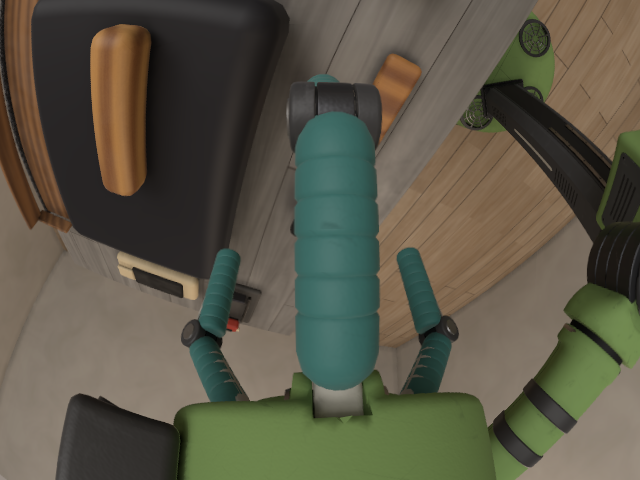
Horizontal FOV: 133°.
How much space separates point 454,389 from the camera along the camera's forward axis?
1922 mm

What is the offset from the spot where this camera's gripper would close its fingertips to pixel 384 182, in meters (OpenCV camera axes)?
(0.106, -0.082, 0.309)

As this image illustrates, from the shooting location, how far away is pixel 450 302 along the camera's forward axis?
7.072 ft

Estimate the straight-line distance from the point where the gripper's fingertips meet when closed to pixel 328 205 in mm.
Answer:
92

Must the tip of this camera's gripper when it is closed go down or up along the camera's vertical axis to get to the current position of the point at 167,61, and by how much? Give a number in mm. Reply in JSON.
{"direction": "up", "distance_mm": 161}

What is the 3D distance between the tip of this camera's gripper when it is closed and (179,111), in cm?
22.2

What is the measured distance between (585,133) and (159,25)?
1.77 m

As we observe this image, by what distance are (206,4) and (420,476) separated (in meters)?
0.30

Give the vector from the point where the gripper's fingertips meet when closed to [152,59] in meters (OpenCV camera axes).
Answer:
(-0.166, -0.166, 0.066)

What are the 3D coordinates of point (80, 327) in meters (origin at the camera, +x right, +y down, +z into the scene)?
(-2.211, 0.808, 1.778)

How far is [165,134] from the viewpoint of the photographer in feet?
0.86

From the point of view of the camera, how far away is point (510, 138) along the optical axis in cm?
104.3

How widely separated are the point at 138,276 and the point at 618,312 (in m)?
0.92

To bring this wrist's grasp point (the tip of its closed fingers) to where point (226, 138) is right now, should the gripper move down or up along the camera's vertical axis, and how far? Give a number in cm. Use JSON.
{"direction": "up", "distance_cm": 9.7}

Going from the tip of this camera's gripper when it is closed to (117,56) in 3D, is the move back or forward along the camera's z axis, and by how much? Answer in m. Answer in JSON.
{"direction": "forward", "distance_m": 0.019}

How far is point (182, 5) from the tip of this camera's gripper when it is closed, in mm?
236

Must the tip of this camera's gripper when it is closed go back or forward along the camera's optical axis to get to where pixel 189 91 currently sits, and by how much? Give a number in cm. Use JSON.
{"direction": "forward", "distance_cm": 9.6}

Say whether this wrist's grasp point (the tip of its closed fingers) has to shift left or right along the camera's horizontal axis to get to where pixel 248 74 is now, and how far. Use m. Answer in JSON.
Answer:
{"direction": "left", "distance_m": 0.068}

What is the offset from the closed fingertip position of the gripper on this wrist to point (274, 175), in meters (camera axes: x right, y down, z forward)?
(-0.075, -0.094, 0.315)

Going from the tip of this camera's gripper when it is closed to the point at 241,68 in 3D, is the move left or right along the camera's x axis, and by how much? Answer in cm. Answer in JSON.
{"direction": "left", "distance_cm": 7.3}
